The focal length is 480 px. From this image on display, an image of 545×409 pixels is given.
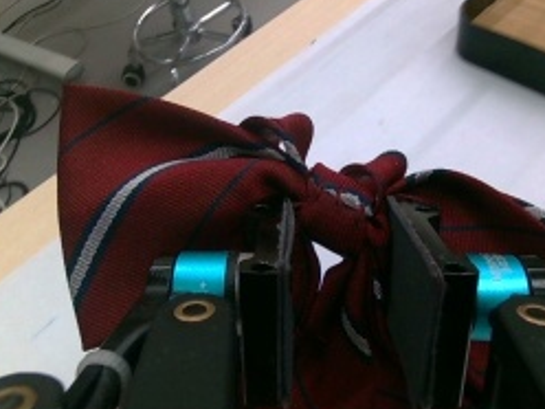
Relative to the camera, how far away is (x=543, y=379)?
0.052 m

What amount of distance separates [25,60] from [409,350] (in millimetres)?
1637

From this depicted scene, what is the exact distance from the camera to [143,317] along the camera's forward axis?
72mm

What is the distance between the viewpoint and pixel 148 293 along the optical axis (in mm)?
80

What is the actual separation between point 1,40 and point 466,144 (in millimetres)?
1640

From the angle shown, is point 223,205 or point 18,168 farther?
point 18,168

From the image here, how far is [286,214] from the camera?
87mm

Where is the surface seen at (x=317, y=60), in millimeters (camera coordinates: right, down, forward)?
(32, -103, 341)

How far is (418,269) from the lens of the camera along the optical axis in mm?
75

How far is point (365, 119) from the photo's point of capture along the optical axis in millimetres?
300

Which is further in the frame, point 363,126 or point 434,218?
point 363,126

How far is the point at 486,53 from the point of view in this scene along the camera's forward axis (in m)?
0.297

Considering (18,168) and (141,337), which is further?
(18,168)

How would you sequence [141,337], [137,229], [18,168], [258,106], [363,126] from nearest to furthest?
[141,337] < [137,229] < [363,126] < [258,106] < [18,168]

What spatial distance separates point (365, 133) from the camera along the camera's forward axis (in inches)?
11.56

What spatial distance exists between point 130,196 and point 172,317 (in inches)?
1.23

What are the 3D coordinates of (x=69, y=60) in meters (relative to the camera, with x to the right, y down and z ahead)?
(-0.583, -0.414, 1.400)

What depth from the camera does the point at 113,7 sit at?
165.1 cm

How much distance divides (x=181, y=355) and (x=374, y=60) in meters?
0.307

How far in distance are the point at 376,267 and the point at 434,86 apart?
0.806ft

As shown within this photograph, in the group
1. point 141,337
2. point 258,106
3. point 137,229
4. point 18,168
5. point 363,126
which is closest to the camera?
point 141,337

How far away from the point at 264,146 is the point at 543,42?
11.30 inches

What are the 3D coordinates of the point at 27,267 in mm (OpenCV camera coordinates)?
(-140, 36, 278)
